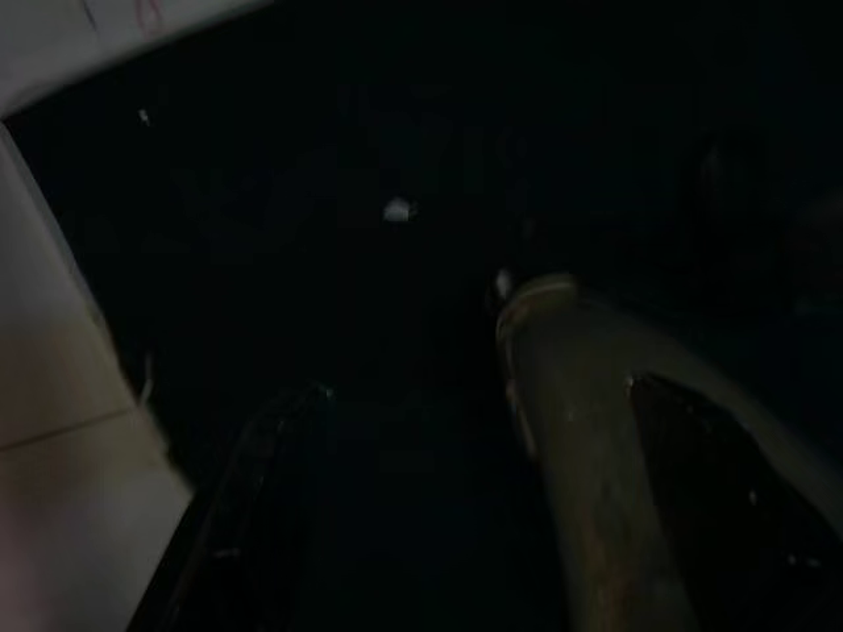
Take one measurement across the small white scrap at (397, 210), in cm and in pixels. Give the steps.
Physical size ≈ 3.3 cm
Edge pixels: (383, 210), (416, 210)
Size in pixels = 416 - 383 = 33 px
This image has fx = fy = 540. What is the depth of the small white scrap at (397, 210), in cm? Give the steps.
Depth = focal length · physical size / size in pixels = 540 · 3.3 / 33 = 54.0 cm
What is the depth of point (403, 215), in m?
0.539
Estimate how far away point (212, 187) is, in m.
0.537
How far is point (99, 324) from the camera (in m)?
0.533
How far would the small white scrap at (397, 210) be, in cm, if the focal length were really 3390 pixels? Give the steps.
Depth = focal length · physical size / size in pixels = 3390 · 3.3 / 33 = 339.0 cm
